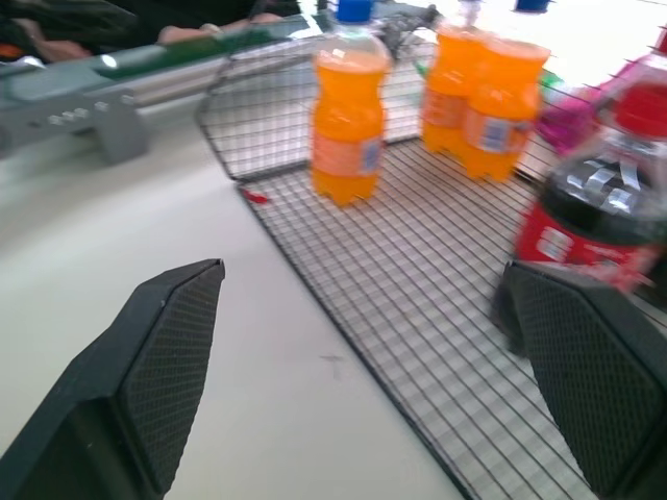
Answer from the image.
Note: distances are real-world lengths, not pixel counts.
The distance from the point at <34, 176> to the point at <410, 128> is 38.9 cm.
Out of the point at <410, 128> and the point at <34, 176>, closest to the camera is the point at <34, 176>.
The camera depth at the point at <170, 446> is 6.9 cm.
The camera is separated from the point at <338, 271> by 30.2 cm.
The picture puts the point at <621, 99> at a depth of 17.6 cm.
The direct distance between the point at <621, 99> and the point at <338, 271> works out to 19.2 cm.
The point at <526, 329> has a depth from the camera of 9.2 cm.
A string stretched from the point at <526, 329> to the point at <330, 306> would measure 18.9 cm.
